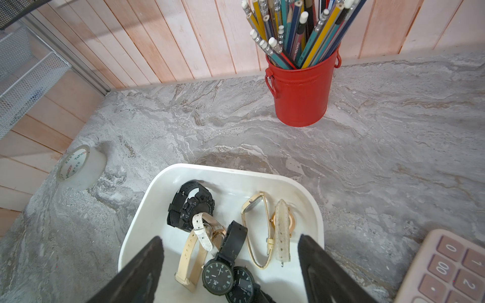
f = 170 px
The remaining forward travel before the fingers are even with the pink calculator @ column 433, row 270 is 4.0 centimetres.
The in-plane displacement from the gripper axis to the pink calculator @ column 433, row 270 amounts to 19.9 centimetres right and 8.8 centimetres down.
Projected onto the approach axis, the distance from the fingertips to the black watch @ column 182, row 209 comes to 12.1 centimetres.
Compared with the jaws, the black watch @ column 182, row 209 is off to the left.
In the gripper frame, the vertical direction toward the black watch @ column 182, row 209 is down.
